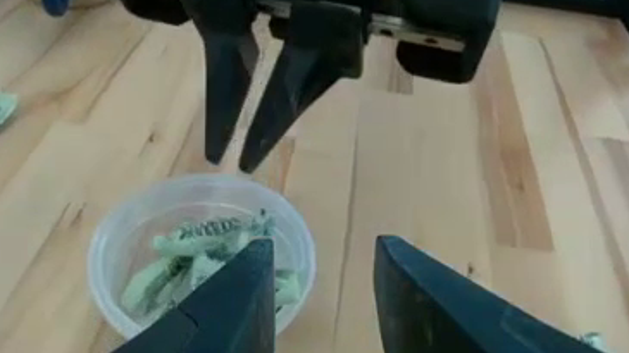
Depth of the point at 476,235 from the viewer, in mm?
369 mm
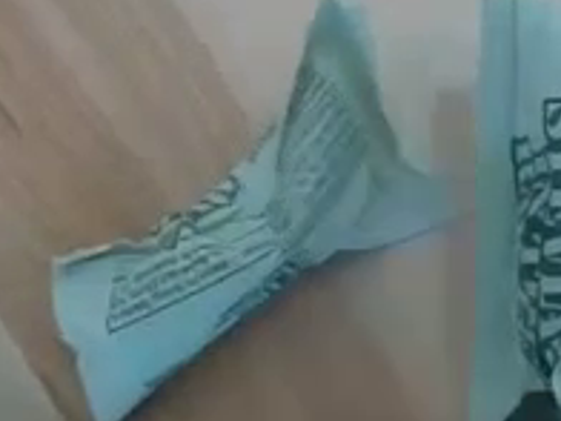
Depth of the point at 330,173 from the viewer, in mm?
117 mm
